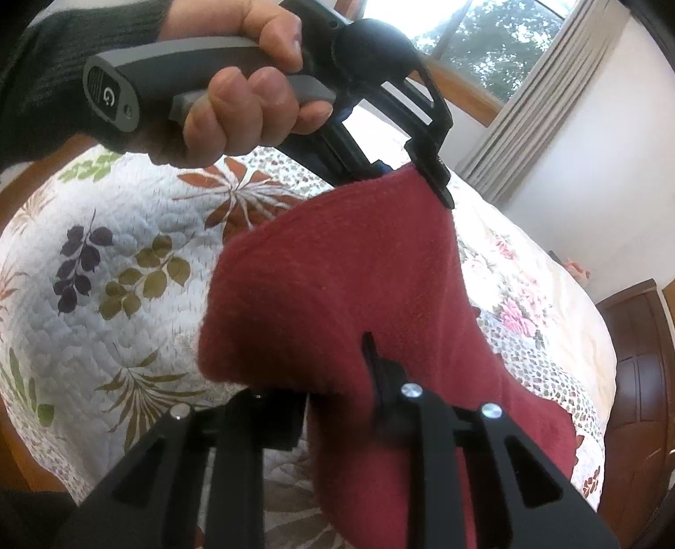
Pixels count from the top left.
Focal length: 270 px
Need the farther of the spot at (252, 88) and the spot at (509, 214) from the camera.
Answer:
Looks like the spot at (509, 214).
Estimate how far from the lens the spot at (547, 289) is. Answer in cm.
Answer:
Depth: 76.5 centimetres.
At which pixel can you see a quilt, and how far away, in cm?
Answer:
(118, 269), 17.6 centimetres
